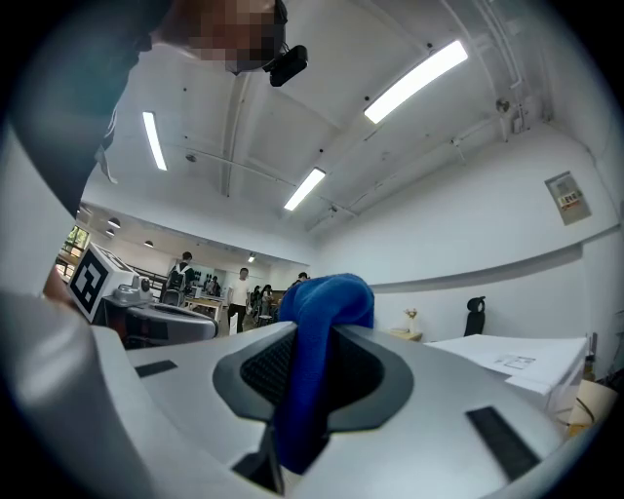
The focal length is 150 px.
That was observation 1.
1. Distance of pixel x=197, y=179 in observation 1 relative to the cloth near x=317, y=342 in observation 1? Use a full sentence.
Measured point to point, the cloth near x=317, y=342 in observation 1 and pixel x=197, y=179 in observation 1 are 15.1 feet apart.
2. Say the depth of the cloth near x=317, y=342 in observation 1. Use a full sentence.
In camera coordinates, the cloth near x=317, y=342 in observation 1 has a depth of 0.3 feet.
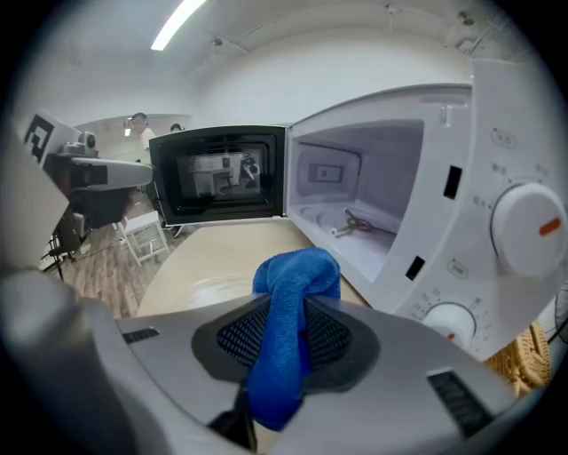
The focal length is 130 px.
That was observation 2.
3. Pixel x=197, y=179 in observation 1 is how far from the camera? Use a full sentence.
Pixel x=197, y=179 in observation 1 has a depth from the camera of 9.8 feet.
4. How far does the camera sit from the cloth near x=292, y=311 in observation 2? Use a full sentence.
Measured from the camera, the cloth near x=292, y=311 in observation 2 is 0.3 feet away.
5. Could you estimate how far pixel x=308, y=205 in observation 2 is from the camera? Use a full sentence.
Measured from the camera, pixel x=308, y=205 in observation 2 is 1.3 feet away.
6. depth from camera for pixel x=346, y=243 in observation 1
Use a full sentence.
The estimated depth of pixel x=346, y=243 in observation 1 from the camera is 11.1 feet.
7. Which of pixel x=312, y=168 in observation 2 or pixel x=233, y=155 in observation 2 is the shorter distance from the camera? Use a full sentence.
Looking at pixel x=312, y=168 in observation 2 and pixel x=233, y=155 in observation 2, the camera sits closer to pixel x=233, y=155 in observation 2.
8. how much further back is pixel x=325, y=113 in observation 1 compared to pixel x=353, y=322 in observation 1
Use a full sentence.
The camera's distance to pixel x=325, y=113 in observation 1 is greater than its distance to pixel x=353, y=322 in observation 1 by 4.9 feet.
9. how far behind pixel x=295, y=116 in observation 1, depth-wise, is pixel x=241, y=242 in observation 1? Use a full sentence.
Behind pixel x=295, y=116 in observation 1, at a greater camera distance, sits pixel x=241, y=242 in observation 1, by 6.0 feet.
